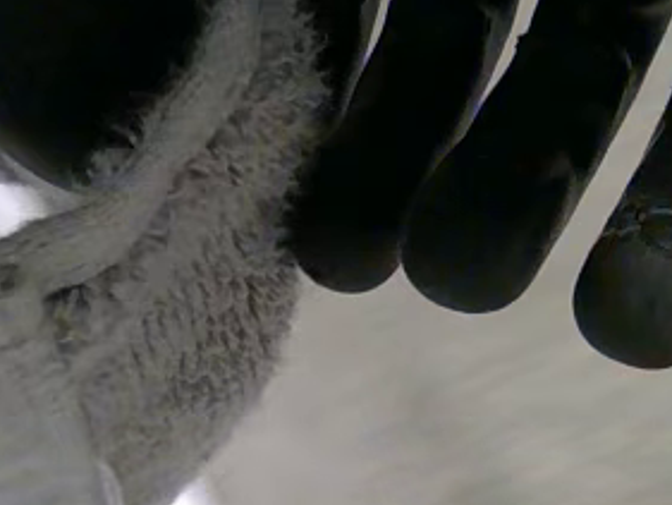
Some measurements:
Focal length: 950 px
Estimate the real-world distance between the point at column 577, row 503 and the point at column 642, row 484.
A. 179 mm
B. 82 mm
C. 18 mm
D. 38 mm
D. 38 mm
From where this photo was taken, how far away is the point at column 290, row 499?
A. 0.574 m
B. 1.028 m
A. 0.574 m
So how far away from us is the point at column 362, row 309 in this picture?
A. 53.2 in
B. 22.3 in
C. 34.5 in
B. 22.3 in
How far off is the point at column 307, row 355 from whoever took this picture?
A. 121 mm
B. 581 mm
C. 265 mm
B. 581 mm
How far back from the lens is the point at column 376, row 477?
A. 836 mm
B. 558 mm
B. 558 mm
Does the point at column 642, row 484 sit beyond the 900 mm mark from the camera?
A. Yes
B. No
B. No
